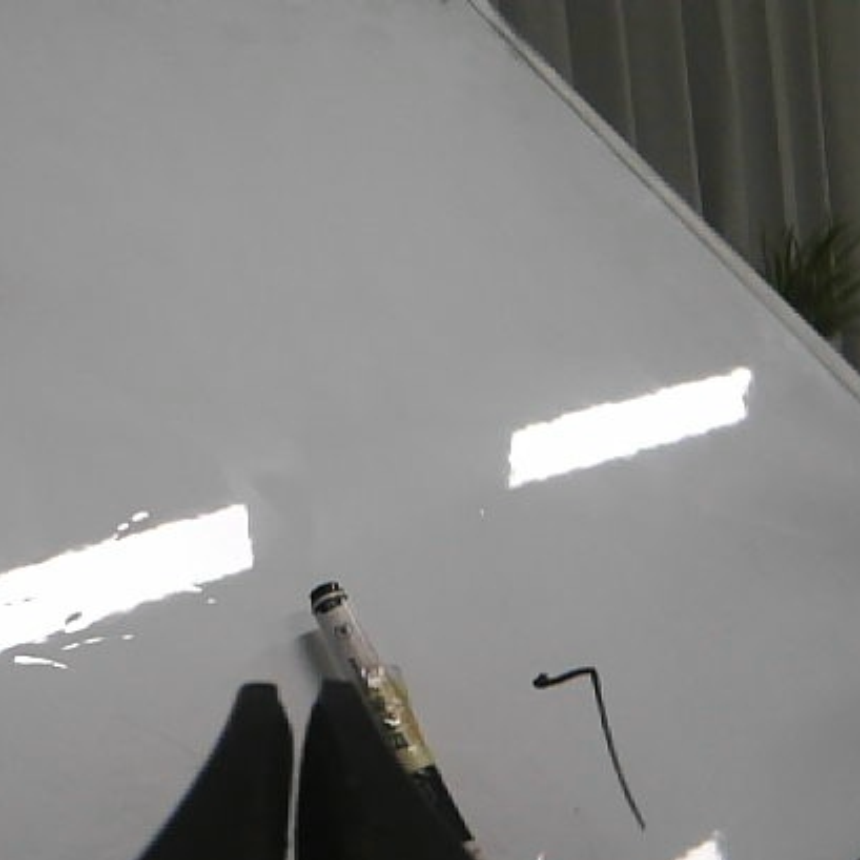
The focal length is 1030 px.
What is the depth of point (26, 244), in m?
0.48
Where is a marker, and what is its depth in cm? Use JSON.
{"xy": [358, 663], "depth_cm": 38.2}
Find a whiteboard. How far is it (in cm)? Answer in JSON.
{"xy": [68, 335], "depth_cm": 45.7}
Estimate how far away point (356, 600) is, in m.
0.42
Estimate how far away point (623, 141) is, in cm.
75.2
